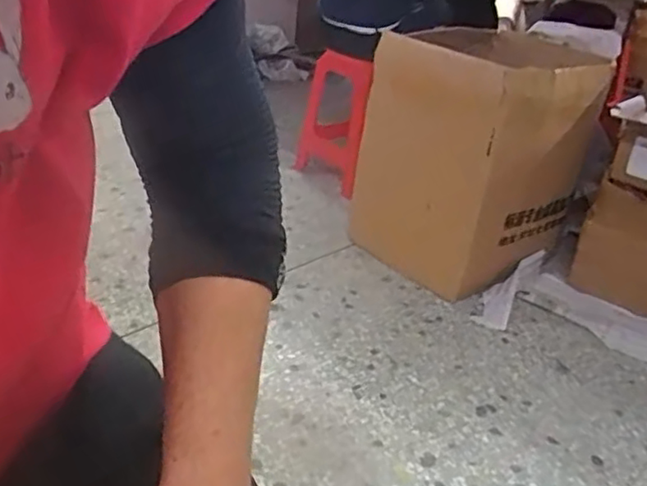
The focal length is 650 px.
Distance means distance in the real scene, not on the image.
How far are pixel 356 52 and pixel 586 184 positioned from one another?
31.26 inches

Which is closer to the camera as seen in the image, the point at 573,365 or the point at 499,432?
the point at 499,432

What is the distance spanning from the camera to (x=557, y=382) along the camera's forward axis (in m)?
1.448

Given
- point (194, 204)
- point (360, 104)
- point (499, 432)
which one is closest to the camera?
point (194, 204)

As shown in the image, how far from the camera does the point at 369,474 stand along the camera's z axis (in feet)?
3.827

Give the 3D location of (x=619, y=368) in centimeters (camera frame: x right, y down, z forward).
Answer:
(69.2, 29.3, 152.0)

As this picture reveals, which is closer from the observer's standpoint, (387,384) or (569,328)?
(387,384)

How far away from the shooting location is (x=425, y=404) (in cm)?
132.6

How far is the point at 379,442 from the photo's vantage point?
1.225 m

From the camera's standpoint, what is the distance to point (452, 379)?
4.658ft

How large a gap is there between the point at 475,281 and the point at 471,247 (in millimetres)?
137

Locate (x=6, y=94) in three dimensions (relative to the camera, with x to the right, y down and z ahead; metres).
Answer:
(-0.089, -0.041, 0.182)

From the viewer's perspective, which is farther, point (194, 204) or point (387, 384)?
point (387, 384)

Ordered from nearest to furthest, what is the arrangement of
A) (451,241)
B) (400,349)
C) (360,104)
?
(400,349) → (451,241) → (360,104)

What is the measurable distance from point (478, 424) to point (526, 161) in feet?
2.087

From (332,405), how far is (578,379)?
57.0cm

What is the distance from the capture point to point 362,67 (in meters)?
1.967

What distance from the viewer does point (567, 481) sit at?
118.0 cm

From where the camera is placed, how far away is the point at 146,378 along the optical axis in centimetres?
43.3

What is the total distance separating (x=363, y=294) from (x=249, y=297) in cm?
137.6

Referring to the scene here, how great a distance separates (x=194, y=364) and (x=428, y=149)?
4.816 feet

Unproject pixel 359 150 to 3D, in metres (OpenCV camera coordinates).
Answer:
(0.104, -0.268, 1.890)

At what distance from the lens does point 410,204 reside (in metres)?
1.767
